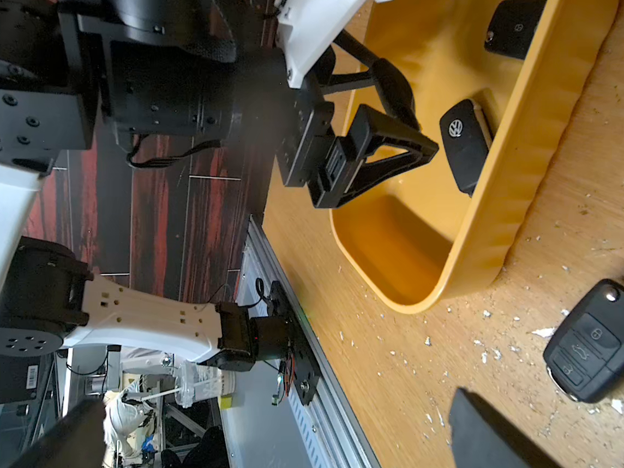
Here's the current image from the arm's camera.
For alignment with the car key at (610, 329), would you move the gripper left or right? -> right
